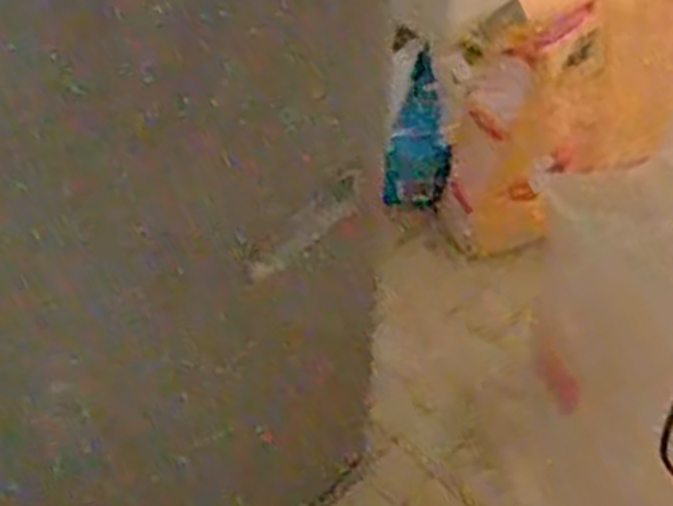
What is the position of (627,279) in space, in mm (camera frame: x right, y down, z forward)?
(310, 28, 1179)

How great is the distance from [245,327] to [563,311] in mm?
338

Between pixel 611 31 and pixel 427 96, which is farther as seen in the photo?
pixel 427 96

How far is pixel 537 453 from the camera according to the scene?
1.09 meters

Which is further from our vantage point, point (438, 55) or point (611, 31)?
point (438, 55)

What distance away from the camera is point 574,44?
100.8 centimetres

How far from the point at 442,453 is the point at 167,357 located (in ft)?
0.95

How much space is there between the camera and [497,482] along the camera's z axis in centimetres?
108.0

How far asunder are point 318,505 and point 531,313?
305 millimetres

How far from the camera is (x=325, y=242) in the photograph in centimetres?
116.0

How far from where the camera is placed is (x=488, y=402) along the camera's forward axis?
112.8 cm

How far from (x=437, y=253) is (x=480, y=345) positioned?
0.12 m

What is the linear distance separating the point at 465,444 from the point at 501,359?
0.340 feet

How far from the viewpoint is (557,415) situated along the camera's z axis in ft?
3.65

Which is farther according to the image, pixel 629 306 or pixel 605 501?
pixel 629 306

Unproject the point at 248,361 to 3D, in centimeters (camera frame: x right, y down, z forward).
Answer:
(-9.3, 11.4, 116.6)

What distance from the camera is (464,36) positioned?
3.807ft

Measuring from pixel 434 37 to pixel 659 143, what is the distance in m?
0.27

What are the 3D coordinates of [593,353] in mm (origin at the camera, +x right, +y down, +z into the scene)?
(270, 105, 1163)

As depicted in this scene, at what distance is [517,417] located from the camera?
1.12 metres

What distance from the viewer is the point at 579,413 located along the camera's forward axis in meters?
1.11
